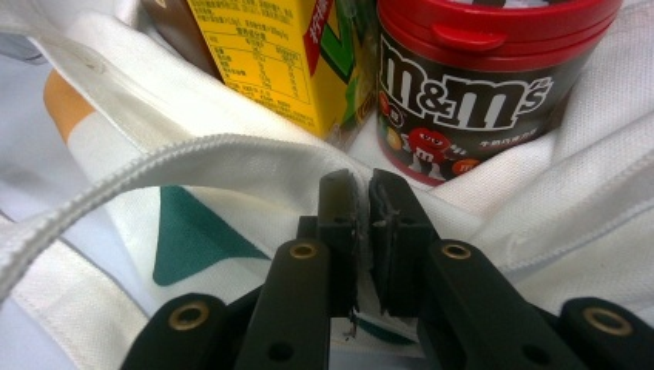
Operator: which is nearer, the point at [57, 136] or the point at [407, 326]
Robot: The point at [407, 326].
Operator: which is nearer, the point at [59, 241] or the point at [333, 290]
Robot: The point at [333, 290].
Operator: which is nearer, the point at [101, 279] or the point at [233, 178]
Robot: The point at [233, 178].
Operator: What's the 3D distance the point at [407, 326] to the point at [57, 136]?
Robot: About 19.9 cm.
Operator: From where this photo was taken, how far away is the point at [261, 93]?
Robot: About 10.3 cm.
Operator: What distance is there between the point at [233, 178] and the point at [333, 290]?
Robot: About 3.8 cm.
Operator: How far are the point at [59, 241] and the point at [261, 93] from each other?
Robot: About 10.9 cm.
